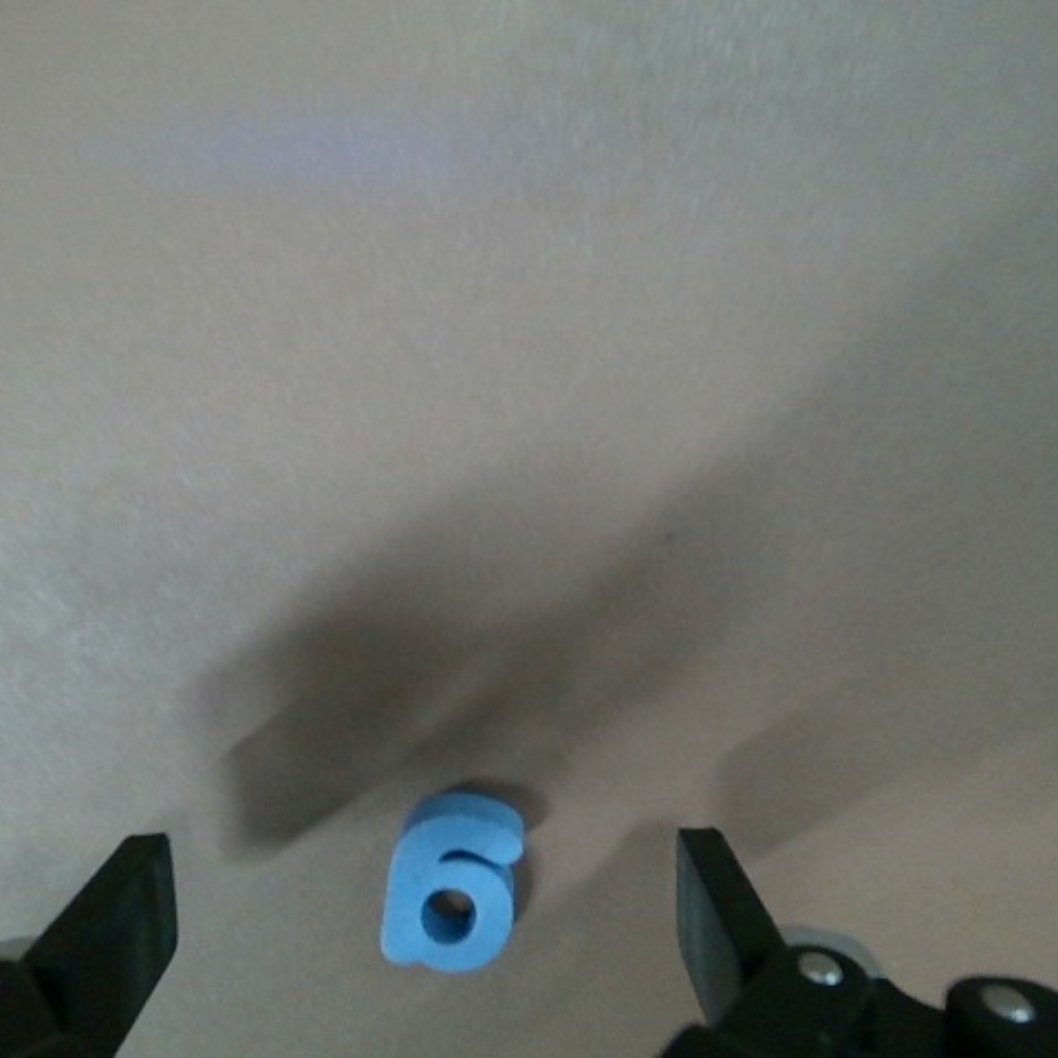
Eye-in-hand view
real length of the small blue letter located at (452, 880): 3.4 cm.
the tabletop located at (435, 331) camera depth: 14.1 cm.
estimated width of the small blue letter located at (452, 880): 2.3 cm.
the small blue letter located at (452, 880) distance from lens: 15.4 cm.
